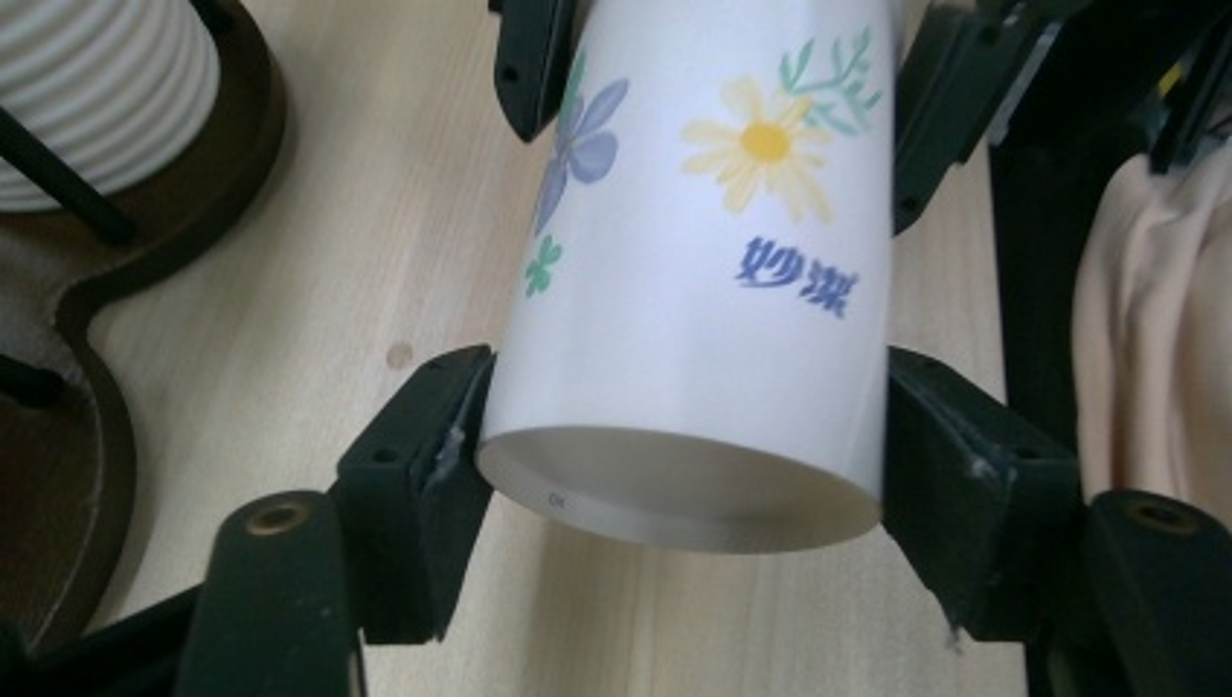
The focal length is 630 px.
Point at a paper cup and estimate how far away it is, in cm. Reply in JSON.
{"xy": [687, 416], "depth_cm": 5.8}
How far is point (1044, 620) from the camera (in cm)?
6.4
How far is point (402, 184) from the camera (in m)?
0.167
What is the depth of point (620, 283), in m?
0.063
